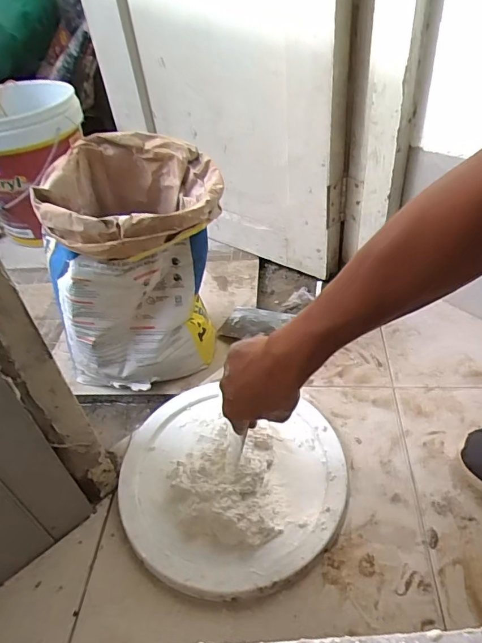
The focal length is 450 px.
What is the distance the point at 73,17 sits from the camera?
1.518 metres

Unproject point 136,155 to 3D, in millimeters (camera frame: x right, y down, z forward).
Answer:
(-152, -241, 658)

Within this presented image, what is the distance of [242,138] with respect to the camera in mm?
975

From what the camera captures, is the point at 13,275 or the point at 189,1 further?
the point at 13,275

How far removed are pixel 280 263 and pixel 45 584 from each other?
2.562 ft

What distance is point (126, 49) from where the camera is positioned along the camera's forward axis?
101.1 cm

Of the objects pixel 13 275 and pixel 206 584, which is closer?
pixel 206 584

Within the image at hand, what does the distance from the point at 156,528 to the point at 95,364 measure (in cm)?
30.0

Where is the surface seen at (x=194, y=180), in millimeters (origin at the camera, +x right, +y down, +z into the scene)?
(-68, -206, 663)

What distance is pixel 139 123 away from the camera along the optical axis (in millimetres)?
1113

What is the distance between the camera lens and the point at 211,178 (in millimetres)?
654

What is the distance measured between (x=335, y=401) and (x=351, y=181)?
43.5 centimetres

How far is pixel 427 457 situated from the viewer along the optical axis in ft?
2.075

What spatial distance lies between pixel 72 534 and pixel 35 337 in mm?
306

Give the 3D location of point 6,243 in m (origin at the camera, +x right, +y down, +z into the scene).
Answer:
(-0.676, -0.226, 1.304)

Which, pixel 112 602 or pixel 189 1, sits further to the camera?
pixel 189 1

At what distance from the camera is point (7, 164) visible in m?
1.099

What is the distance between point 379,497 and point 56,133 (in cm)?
103.5

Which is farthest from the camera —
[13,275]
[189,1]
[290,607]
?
[13,275]

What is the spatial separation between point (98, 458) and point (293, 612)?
294 millimetres

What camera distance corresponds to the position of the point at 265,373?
16.24 inches

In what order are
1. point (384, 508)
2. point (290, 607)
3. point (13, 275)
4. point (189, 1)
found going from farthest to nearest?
1. point (13, 275)
2. point (189, 1)
3. point (384, 508)
4. point (290, 607)

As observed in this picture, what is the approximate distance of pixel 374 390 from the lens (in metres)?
0.729
